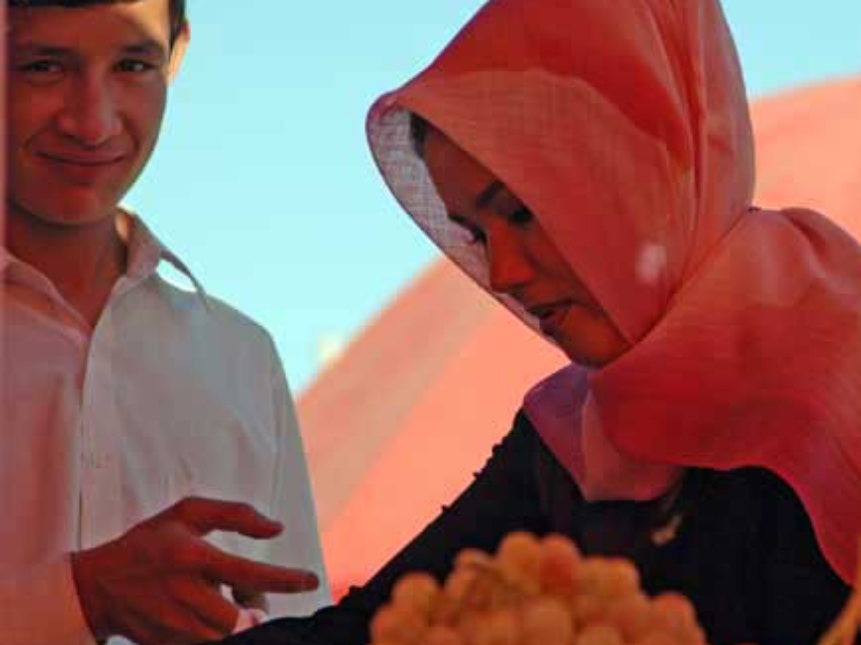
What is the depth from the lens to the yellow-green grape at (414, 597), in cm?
266.9
